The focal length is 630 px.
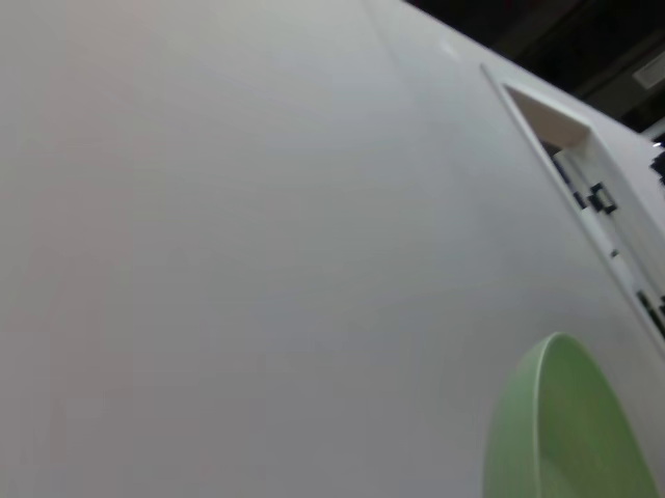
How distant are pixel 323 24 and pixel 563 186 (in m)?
0.907

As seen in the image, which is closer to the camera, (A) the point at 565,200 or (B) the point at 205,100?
(B) the point at 205,100

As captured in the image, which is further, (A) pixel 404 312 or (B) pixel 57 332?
(A) pixel 404 312

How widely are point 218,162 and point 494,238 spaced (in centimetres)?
67.3

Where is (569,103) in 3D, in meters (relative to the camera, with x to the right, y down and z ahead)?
(1.029, -0.627, 2.691)

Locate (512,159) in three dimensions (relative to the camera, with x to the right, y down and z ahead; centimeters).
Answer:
(49.5, -24.5, 168.3)

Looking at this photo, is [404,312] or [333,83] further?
[333,83]

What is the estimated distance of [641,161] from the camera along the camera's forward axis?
10.081 feet

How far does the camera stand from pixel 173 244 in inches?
26.27

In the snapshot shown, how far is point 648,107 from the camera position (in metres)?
7.219

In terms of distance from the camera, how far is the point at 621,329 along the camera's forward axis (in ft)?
4.800

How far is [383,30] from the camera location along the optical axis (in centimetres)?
158.4

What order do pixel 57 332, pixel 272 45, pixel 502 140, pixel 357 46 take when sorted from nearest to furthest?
1. pixel 57 332
2. pixel 272 45
3. pixel 357 46
4. pixel 502 140

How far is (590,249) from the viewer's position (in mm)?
1666

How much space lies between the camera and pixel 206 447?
54.7 centimetres

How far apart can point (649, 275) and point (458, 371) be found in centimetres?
194.5

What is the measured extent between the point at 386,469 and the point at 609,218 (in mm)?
2296

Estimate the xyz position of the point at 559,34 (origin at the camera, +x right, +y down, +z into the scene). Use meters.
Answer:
(2.284, -2.126, 6.246)

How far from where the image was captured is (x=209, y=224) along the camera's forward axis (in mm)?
723

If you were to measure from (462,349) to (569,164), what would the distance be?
213.1cm

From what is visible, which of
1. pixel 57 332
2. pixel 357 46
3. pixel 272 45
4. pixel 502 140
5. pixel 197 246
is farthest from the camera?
pixel 502 140

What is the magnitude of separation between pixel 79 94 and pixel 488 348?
0.678 metres

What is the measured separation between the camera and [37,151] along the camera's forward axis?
624 mm
